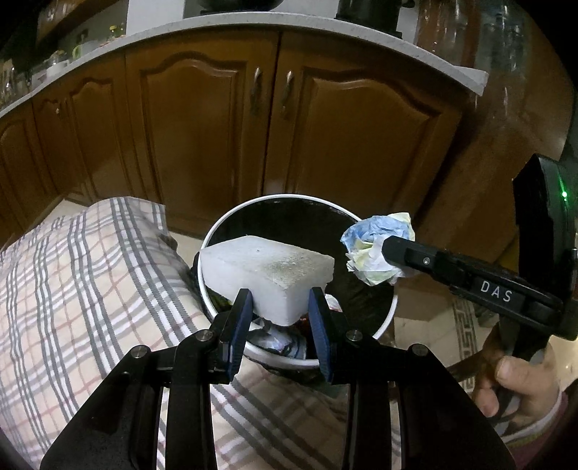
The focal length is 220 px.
From the lens, the white foam block at pixel (267, 269) is about 11.4 centimetres away.
Comparing the point at (393, 102) with the point at (116, 310), the object at greater depth is the point at (393, 102).
Looking through the camera, the point at (439, 327) is about 70.7 centimetres away.
In the depth comparison of the point at (324, 314) and the bin at pixel (388, 314), the closer one is the point at (324, 314).
The distance from the camera to the point at (154, 292) is 18.0 centimetres.
